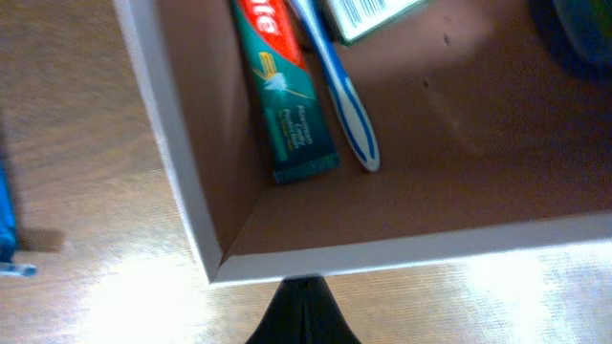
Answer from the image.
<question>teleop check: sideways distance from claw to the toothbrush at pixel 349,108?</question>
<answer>2.1 cm right or so.</answer>
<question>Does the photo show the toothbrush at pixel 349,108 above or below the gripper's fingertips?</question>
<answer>The toothbrush at pixel 349,108 appears above the gripper's fingertips in the photo.</answer>
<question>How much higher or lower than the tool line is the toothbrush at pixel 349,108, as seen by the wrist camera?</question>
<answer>Roughly 3.4 cm up.</answer>
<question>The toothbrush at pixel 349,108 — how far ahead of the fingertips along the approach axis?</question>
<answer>Close to 7.6 cm.</answer>
